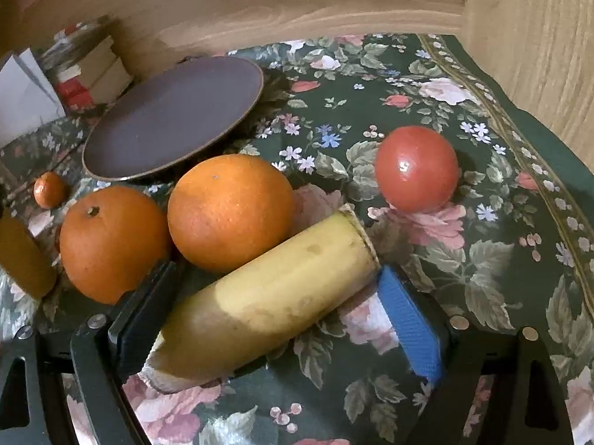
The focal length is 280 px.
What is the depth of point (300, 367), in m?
0.10
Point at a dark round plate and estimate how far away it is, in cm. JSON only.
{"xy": [185, 108], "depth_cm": 26.2}
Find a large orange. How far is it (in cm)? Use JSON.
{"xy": [230, 210], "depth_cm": 11.3}
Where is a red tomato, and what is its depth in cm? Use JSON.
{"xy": [416, 163], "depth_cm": 12.1}
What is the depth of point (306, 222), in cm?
15.6
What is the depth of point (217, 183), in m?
0.12
